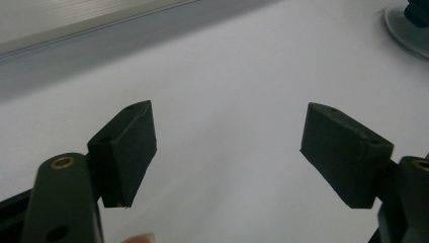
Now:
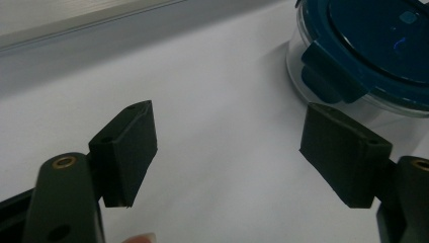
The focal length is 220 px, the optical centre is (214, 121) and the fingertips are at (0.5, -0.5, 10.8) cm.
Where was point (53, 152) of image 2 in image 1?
[52, 153]
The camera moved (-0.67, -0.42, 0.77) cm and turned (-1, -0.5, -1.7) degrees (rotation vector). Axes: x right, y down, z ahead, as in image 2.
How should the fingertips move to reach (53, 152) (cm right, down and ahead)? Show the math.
In image 1: (52, 153)
Lens distortion: small
With the camera's turn undone = (52, 153) rotated by (1, 0.5, 1.7) degrees = (54, 144)
Disparity in y = 144 - 152 = -8 px, too small to triangulate
Estimated depth ~ 14.7 cm
Right of the camera = (x - centre x) * depth / focal length = (53 - 214) * 14.7 / 220 = -10.8 cm
Down from the camera = (y - centre y) * depth / focal length = (152 - 121) * 14.7 / 220 = 2.1 cm
Offset = (right, down, depth) - fingertips = (-10.8, 2.1, 14.7) - (0.5, -0.5, 10.8) = (-11.3, 2.6, 3.9) cm
If I closed now, would that point be between the fingertips? no
